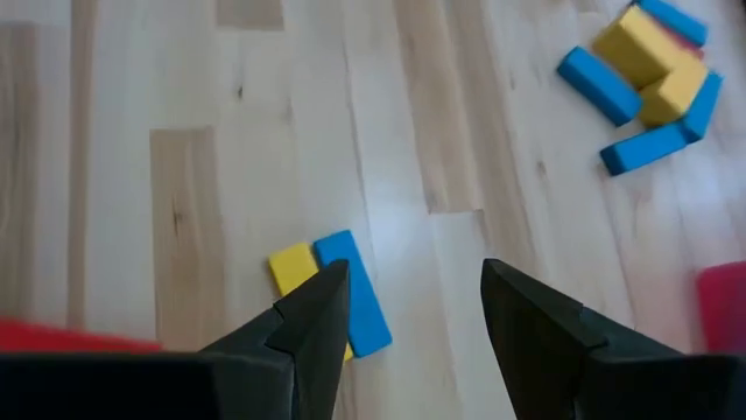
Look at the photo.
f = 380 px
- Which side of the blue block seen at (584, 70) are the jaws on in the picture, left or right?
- left
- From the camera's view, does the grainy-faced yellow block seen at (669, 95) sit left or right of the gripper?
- right
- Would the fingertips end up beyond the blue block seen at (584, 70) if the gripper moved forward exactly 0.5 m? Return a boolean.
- true
